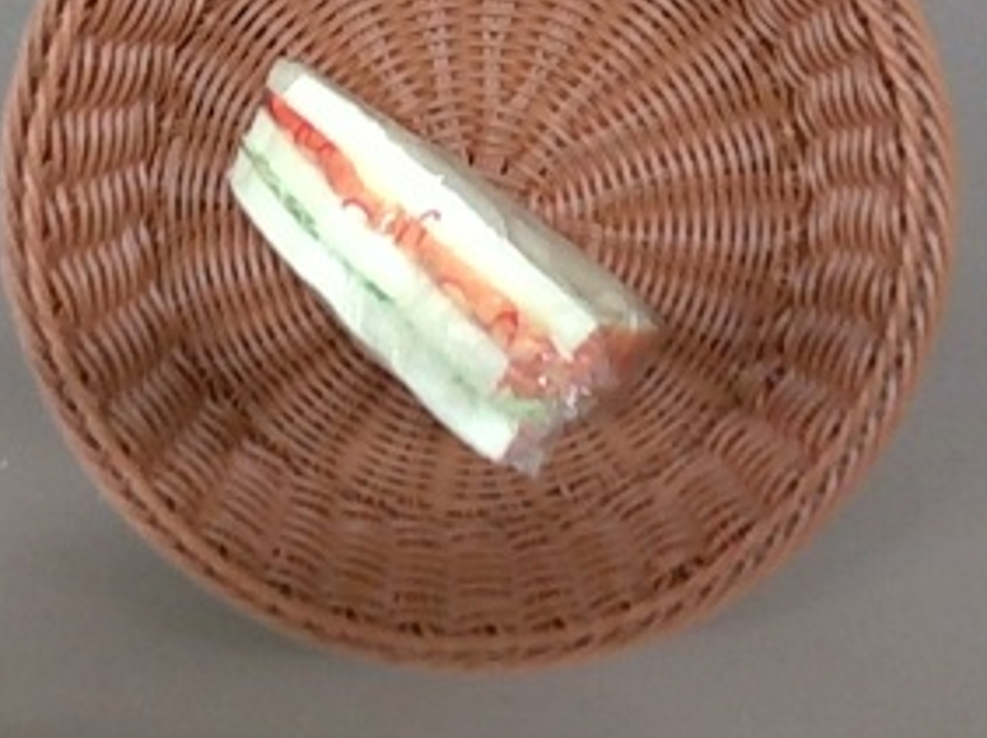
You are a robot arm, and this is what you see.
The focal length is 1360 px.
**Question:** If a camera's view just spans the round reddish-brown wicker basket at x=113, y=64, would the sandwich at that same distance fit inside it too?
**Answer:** Yes

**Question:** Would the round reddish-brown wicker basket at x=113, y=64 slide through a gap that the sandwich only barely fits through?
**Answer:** No

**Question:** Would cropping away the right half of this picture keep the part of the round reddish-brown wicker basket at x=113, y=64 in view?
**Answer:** Yes

